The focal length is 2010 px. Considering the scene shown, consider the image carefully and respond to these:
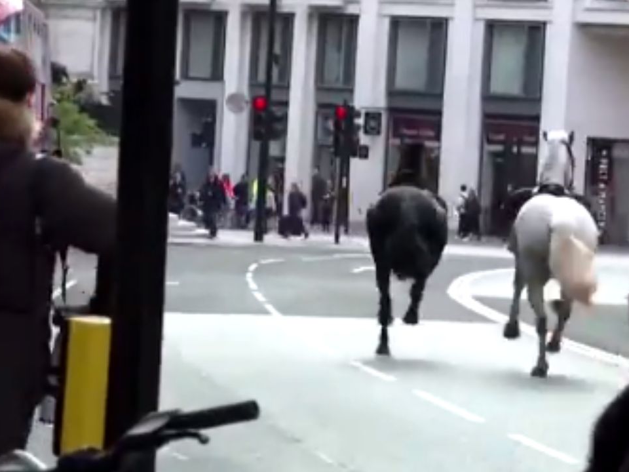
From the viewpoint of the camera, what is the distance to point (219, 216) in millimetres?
53615

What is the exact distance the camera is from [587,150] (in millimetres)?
58214

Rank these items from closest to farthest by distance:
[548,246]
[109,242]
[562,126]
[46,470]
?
[46,470] → [109,242] → [548,246] → [562,126]

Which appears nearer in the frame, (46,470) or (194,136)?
(46,470)

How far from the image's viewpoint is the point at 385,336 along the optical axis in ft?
58.7

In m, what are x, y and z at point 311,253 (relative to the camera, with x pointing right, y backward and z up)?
(-0.06, -41.16, -0.35)

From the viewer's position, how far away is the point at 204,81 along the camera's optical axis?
204 feet

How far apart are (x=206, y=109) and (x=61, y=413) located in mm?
58483

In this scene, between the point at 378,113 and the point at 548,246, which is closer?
the point at 548,246

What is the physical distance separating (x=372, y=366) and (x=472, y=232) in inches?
1536

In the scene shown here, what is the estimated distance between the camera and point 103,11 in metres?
59.9

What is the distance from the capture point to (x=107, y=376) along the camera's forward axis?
472 cm

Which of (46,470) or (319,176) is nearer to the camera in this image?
(46,470)

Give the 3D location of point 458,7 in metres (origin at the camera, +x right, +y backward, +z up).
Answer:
(4.26, -59.62, 6.77)

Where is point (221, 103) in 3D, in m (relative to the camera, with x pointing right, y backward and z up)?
(-2.87, -62.06, 4.07)

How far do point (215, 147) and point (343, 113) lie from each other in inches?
603

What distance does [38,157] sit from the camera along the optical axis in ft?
15.0

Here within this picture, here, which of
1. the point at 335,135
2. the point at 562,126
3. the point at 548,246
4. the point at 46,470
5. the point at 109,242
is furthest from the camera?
the point at 562,126

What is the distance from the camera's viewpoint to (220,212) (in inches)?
2052

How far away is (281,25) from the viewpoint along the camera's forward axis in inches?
2433

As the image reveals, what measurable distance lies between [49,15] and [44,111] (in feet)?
144

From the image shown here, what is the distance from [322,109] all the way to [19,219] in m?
57.1

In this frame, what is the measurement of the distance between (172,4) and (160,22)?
2.3 inches
